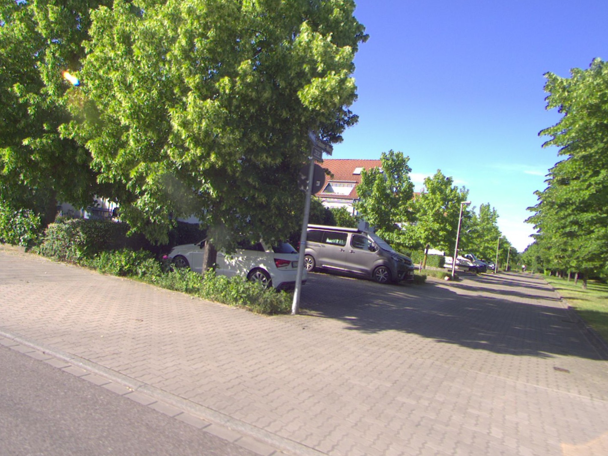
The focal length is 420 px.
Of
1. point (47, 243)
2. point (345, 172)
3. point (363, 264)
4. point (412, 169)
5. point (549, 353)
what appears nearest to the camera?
point (549, 353)

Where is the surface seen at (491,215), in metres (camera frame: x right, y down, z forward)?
(24.54, -1.49, 58.03)

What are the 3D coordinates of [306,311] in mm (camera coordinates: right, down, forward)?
(54, 1674, 8788)

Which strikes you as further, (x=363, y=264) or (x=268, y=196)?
(x=363, y=264)

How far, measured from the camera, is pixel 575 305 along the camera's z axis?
19.0 metres

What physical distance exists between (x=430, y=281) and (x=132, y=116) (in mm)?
18329

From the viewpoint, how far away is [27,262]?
32.5ft

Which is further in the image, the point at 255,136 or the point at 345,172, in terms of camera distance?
the point at 345,172

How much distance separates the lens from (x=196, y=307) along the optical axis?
297 inches

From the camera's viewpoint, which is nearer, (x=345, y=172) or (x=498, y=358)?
(x=498, y=358)

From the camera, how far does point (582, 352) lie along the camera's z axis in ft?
28.3

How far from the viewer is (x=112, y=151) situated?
7973mm

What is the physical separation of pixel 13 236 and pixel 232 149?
920 cm

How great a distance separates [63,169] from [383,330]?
8.92 m

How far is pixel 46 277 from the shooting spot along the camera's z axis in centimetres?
832

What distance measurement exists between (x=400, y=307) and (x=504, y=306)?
6.24 meters

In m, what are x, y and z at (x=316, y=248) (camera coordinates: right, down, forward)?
(0.52, 0.83, 18.03)

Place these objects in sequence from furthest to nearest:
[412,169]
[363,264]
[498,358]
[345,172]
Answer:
1. [345,172]
2. [412,169]
3. [363,264]
4. [498,358]

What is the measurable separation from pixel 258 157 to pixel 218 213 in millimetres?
1849

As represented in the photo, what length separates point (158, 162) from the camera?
26.4 feet

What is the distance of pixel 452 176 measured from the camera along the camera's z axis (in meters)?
29.4

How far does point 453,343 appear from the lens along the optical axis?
758cm

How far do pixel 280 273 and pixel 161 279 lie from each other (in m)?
2.72
